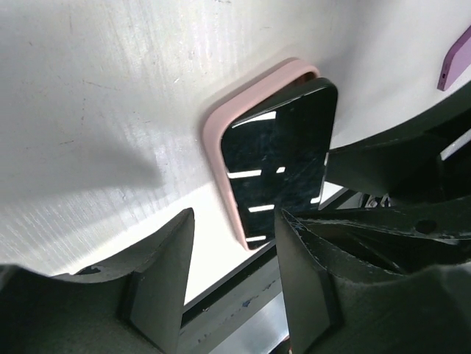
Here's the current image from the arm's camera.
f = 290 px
> Where's the phone located at x=283, y=158 relative to the claw, left or right?
right
> Tell me how far into the scene the phone located at x=283, y=158 sits, measured from the camera.
16.6 cm
> Forward distance along the gripper's pointing direction, fingertips to the case located at x=221, y=147?
2.1 cm
